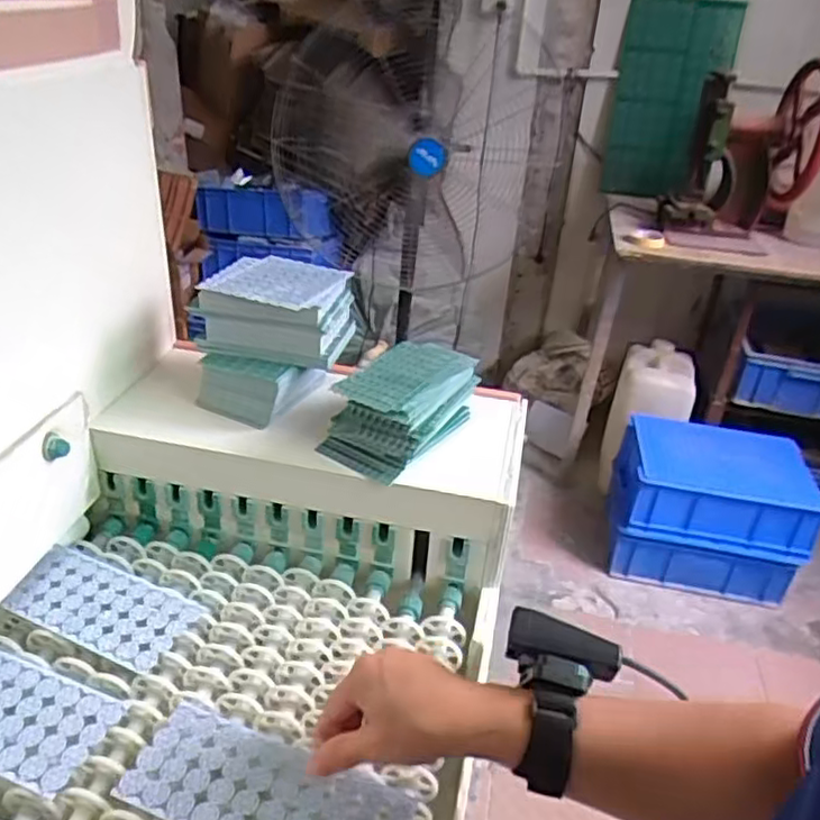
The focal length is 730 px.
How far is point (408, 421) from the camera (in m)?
0.681
